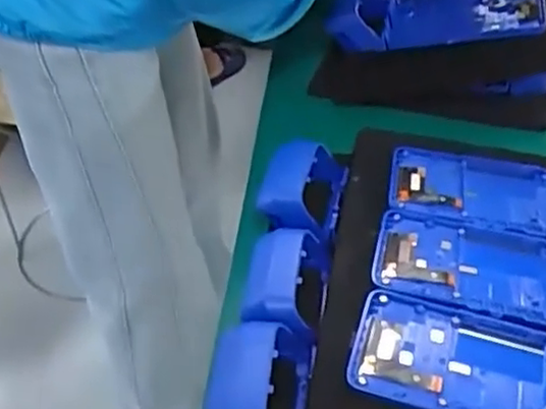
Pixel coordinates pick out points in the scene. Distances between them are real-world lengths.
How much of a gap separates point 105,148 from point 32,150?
0.094 m

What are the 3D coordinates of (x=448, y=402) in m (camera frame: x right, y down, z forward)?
(0.109, 0.123, 0.433)

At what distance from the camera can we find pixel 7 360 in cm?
154.5

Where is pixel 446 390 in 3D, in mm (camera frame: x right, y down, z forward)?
(109, 117, 439)

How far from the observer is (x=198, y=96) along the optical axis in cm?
135.2

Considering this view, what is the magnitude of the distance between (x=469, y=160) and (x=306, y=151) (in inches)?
5.65

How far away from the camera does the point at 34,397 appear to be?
152.4 centimetres

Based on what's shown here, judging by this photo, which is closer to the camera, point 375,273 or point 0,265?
point 375,273

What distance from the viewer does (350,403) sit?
1.429 feet

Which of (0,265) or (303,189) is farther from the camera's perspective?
(0,265)

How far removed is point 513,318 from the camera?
1.583ft

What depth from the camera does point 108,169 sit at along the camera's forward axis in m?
0.870

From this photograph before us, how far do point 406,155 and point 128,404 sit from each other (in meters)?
0.749

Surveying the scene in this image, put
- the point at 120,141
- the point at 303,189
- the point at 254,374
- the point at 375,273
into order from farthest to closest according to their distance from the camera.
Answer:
1. the point at 120,141
2. the point at 303,189
3. the point at 375,273
4. the point at 254,374

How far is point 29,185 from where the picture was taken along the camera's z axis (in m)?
1.598

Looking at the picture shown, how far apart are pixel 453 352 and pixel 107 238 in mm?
582

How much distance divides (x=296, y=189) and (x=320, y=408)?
0.191 metres

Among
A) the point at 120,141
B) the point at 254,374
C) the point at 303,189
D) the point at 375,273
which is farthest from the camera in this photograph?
the point at 120,141

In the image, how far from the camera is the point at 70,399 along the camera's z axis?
153.5cm

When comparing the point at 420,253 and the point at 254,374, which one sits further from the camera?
the point at 420,253

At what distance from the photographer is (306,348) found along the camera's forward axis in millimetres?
492

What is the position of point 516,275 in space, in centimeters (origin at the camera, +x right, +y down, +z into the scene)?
(18.1, 5.3, 51.3)

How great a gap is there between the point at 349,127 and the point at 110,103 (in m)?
0.282
